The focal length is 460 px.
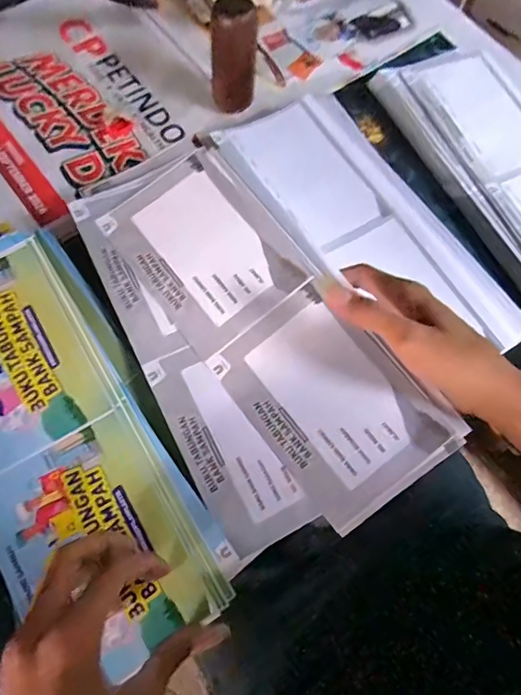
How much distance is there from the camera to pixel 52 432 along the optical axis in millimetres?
324

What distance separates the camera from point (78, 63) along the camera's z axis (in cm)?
50.1

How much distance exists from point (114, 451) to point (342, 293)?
19.3cm

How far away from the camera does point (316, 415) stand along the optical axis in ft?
1.097

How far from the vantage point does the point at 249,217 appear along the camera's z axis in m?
0.374

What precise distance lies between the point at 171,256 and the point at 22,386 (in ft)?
0.486

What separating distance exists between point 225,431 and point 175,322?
0.306 ft

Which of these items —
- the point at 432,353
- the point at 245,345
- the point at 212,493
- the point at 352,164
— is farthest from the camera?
the point at 352,164

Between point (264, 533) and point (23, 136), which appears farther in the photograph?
point (23, 136)

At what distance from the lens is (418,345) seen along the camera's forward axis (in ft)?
0.947

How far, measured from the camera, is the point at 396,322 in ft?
0.969

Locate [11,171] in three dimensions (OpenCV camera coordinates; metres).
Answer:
(-0.241, -0.170, 0.445)

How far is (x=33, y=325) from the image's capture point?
1.135ft

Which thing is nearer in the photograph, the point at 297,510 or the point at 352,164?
the point at 297,510

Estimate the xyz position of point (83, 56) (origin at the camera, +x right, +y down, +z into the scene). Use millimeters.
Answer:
(-194, -318, 503)

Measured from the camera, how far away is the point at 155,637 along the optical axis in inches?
11.43

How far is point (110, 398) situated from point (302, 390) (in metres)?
0.140

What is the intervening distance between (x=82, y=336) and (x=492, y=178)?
406 millimetres

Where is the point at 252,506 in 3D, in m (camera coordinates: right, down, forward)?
(-0.006, 0.110, 0.317)

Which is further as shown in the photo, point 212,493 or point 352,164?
point 352,164

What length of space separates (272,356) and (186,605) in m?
0.176

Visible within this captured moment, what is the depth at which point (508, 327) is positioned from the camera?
0.394 m

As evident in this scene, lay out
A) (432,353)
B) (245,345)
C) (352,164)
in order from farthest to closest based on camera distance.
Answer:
(352,164) > (245,345) > (432,353)
